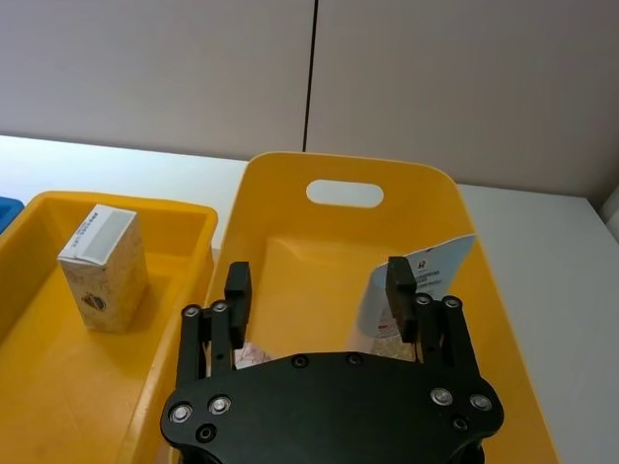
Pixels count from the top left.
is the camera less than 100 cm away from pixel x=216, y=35 Yes
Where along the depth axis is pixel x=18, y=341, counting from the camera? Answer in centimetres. 33.1
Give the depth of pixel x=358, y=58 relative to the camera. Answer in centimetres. 41.8
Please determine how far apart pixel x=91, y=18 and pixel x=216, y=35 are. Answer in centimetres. 13.7
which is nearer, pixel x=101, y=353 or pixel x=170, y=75 pixel x=101, y=353
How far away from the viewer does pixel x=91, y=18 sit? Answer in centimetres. 41.3
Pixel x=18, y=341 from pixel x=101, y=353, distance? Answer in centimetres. 7.3
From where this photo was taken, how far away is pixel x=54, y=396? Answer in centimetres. 30.4
